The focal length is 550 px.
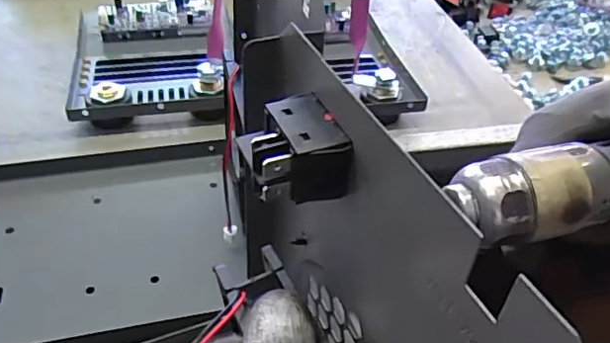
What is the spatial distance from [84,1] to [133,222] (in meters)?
0.395

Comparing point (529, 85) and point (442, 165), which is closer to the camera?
point (442, 165)

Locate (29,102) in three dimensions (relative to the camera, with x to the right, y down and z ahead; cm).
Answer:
(-25.0, -6.3, 49.3)

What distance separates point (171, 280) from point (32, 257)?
8.9 centimetres

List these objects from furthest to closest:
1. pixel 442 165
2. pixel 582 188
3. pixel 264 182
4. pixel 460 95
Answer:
pixel 460 95 > pixel 442 165 > pixel 582 188 > pixel 264 182

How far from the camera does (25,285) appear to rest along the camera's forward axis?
0.324 meters

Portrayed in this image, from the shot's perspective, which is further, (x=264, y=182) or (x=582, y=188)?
(x=582, y=188)

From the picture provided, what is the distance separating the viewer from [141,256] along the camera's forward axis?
343mm

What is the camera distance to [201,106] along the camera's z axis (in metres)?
0.468

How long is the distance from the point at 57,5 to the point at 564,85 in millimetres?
618

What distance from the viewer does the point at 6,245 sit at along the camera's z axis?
34.6cm

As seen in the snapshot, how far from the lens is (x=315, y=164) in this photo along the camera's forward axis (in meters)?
0.165

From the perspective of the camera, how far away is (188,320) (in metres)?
0.298

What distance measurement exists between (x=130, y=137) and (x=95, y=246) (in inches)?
5.31

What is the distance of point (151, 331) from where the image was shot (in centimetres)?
29.5

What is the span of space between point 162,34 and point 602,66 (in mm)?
570

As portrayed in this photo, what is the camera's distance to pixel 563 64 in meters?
0.730

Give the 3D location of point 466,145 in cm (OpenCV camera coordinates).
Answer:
(13.8, -2.2, 47.4)

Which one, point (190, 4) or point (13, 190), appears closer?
point (13, 190)

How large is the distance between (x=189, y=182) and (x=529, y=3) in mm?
690

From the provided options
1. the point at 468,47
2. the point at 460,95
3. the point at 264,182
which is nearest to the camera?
the point at 264,182

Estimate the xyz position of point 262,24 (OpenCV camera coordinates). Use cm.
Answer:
(-2.8, -9.5, 35.3)

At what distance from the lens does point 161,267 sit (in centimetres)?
34.0
